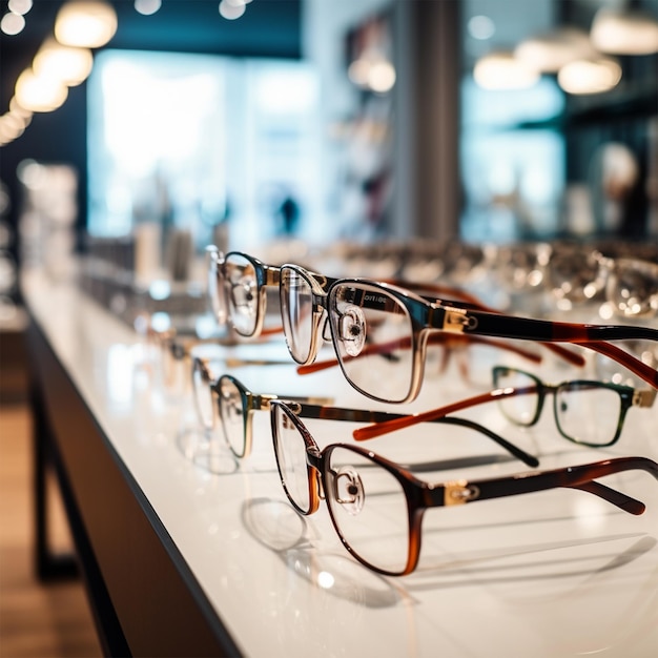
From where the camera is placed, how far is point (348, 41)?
6.07m

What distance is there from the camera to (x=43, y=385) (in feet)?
5.53

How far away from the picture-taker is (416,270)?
1793 millimetres

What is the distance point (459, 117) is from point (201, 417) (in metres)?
4.25

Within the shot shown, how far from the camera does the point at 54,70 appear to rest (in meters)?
3.65

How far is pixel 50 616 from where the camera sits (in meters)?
2.11

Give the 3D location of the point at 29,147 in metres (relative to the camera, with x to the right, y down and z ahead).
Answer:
(-2.96, -1.79, 8.88)

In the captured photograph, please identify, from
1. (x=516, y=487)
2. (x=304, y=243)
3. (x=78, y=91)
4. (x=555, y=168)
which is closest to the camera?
(x=516, y=487)

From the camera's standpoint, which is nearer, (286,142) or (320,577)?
(320,577)

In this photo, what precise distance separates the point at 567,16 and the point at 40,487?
8.76 ft

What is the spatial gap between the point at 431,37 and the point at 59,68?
6.82ft

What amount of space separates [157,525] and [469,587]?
6.8 inches

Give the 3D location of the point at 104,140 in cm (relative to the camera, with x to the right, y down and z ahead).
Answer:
(-239, -201, 955)

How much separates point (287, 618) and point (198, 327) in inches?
35.6

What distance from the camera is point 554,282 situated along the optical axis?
97 centimetres

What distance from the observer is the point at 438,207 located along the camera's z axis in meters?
4.78

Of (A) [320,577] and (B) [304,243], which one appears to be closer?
(A) [320,577]

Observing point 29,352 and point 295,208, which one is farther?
point 295,208

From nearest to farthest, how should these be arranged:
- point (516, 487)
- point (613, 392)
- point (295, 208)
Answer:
1. point (516, 487)
2. point (613, 392)
3. point (295, 208)

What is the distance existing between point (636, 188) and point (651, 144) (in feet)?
0.54

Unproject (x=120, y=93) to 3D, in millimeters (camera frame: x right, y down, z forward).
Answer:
(-2194, -2482, 9445)

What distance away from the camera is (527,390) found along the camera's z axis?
61 cm

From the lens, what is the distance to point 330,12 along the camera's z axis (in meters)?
6.43
